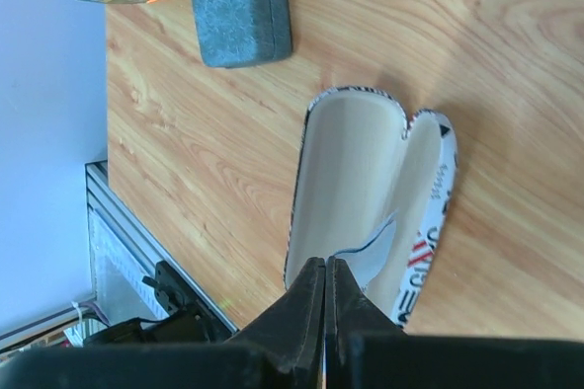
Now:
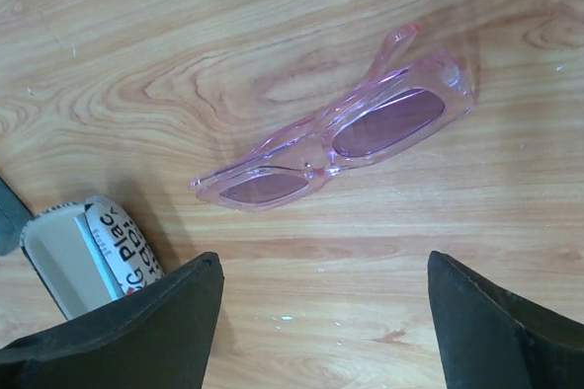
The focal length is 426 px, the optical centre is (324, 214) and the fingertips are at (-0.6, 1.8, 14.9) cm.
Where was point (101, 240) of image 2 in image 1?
[441, 180]
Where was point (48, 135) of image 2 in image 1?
out of view
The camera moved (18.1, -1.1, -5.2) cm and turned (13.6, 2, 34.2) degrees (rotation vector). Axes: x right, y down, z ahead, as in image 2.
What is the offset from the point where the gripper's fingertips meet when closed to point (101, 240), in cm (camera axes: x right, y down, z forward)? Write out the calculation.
Same point in image 1: (441, 180)
Lens distortion: small
Without the rotation = (441, 180) rotated by (-13.6, -2, -34.2) degrees = (415, 221)
Parallax in x = 415 - 101 = 314 px
Pixels from centre = 415 - 324 = 91 px
Depth = (focal length * move right - pixels from centre * move ahead) / parallax = (426 * 18.1 - 91 * (-5.2)) / 314 = (7710.6 - (-473.2)) / 314 = 8183.8 / 314 = 26.1 cm
Right of the camera = (x - centre x) * depth / focal length = (101 - 324) * 26.1 / 426 = -13.7 cm
Down from the camera = (y - centre y) * depth / focal length = (240 - 214) * 26.1 / 426 = 1.6 cm
From the fingertips = (right, down, depth) - fingertips = (-13.7, 1.6, 26.1) - (-0.6, 1.8, 14.9) = (-13.1, -0.2, 11.2) cm
Would the fingertips close on that exact spot? no
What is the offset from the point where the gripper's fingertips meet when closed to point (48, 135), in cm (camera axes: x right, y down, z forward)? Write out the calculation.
Same point in image 1: out of view, so can't triangulate
Depth ~ 31.1 cm
Right of the camera ~ -20.4 cm
Down from the camera ~ -5.9 cm
From the fingertips = (right, down, depth) - fingertips = (-20.4, -5.9, 31.1) - (-0.6, 1.8, 14.9) = (-19.8, -7.7, 16.2) cm
Would the fingertips close on that exact spot? no
